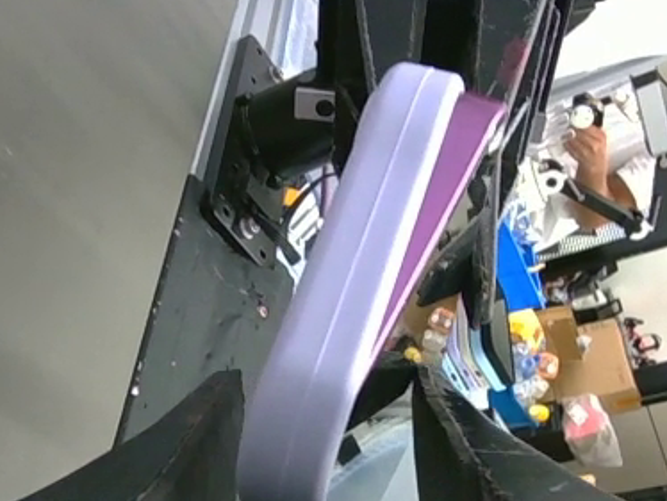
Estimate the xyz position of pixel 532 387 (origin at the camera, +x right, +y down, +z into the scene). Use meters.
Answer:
(0.880, 0.611, 3.070)

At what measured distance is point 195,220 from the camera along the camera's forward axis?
1.309 feet

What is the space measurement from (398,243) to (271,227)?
1.142ft

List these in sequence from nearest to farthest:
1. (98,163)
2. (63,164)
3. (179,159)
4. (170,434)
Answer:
(170,434), (63,164), (98,163), (179,159)

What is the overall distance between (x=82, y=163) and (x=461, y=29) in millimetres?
215

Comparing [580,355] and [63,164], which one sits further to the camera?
[580,355]

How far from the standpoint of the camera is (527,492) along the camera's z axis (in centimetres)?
8.0

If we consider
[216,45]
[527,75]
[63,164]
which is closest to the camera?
[527,75]

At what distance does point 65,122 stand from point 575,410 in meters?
4.394

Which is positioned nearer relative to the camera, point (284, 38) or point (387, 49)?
point (387, 49)

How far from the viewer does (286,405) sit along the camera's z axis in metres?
0.103

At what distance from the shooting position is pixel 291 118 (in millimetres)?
451

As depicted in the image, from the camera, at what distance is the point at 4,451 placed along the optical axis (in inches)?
9.34

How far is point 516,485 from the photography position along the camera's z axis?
82mm

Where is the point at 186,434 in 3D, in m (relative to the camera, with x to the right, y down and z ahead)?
(-0.022, 0.027, 0.101)

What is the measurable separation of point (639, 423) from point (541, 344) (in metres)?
1.874

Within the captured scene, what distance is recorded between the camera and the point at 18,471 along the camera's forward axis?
0.787 feet

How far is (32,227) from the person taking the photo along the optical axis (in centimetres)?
28.5

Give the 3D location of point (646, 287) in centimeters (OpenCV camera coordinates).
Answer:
(269.6, 32.9, 602.6)

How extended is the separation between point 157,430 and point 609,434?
15.298 ft

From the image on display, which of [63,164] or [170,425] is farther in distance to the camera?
[63,164]

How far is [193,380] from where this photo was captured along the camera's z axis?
0.348 metres

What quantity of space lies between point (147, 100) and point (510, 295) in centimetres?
74.2
